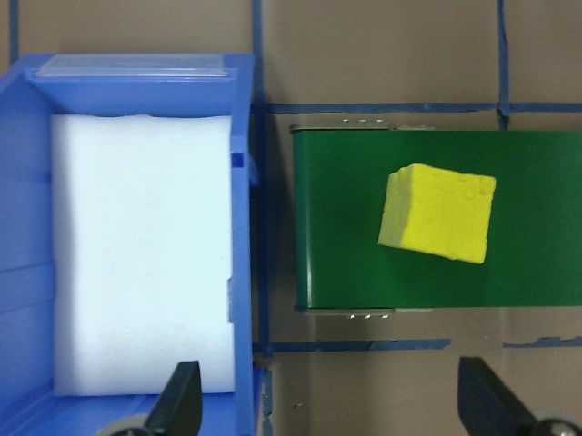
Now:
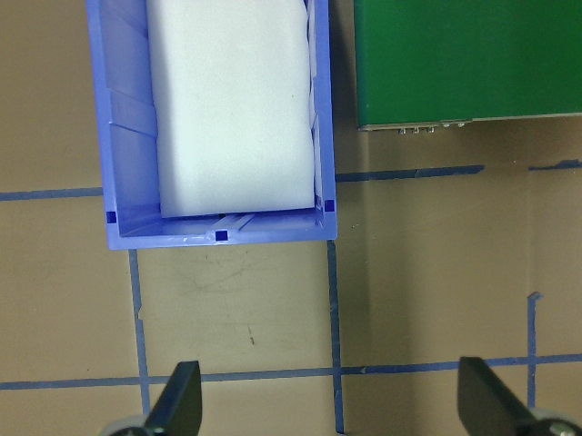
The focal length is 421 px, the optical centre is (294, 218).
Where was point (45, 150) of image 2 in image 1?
out of view
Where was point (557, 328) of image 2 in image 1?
out of view
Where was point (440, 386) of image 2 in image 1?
out of view
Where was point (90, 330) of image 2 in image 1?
out of view
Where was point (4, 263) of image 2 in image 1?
out of view
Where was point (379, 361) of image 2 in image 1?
out of view
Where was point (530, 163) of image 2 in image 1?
[506, 339]
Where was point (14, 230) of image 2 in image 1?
out of view
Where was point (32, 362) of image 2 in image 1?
out of view
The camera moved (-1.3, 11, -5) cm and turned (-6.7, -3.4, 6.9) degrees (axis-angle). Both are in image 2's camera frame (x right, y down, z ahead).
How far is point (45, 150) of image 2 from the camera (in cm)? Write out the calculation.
Same point in image 1: out of view, so can't triangulate
Depth by eye ≈ 50.4 cm
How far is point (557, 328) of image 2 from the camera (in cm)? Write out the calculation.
Same point in image 1: out of view, so can't triangulate
Depth by eye ≈ 51.2 cm
